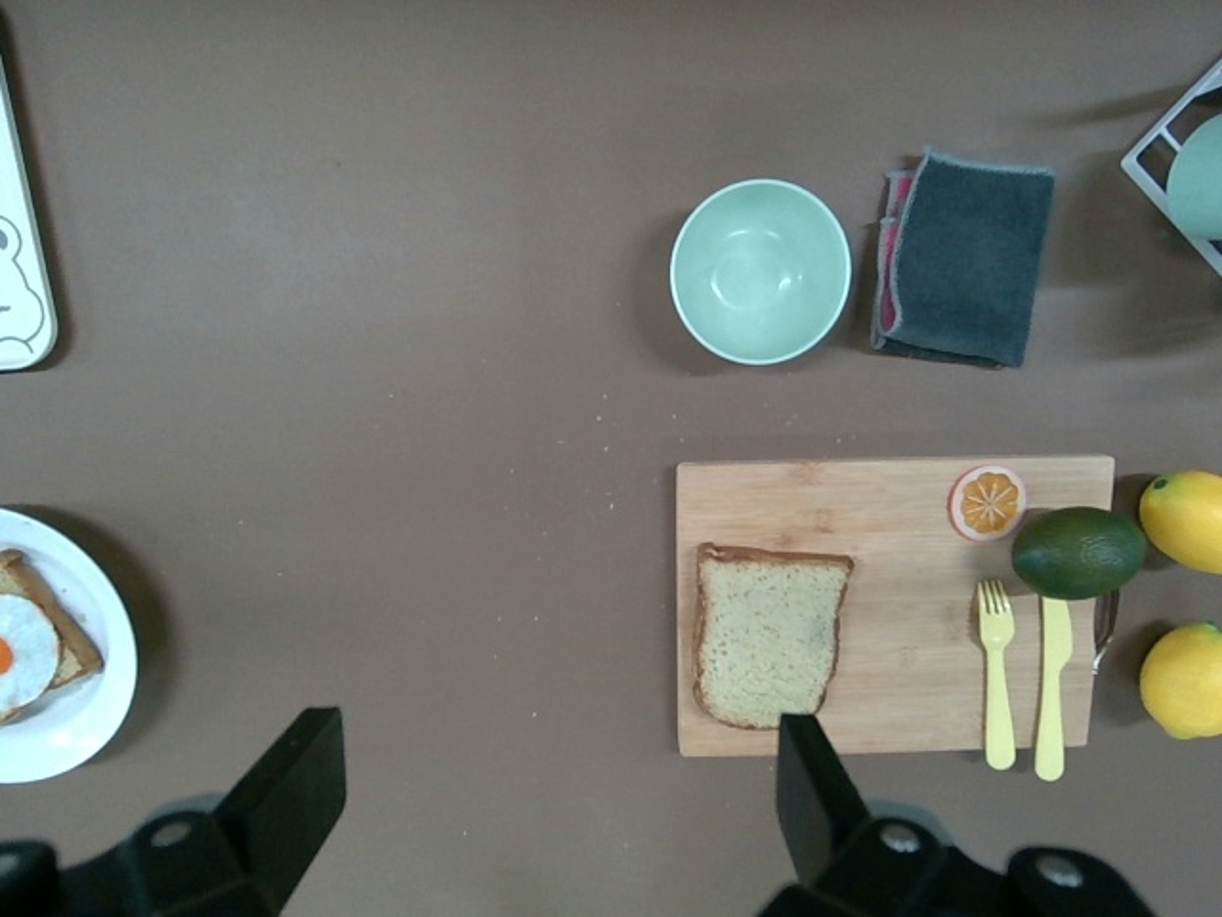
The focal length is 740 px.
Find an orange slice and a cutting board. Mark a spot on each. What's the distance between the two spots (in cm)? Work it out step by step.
Orange slice: pixel (990, 495), depth ≈ 54.7 cm
Cutting board: pixel (905, 692), depth ≈ 58.1 cm
Gap in the image plane ≈ 16.5 cm
Depth gap = 58.1 − 54.7 = 3.4 cm
Straight-line distance = √(gap in the image plane² + depth gap²) = √(16.5² + 3.4²) = 16.8 cm
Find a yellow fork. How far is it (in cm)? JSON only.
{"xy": [990, 597], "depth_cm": 55.9}
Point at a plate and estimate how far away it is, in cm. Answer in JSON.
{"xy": [65, 726], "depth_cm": 57.8}
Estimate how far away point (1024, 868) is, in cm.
9.6
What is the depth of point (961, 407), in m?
0.555
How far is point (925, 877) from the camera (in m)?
0.096
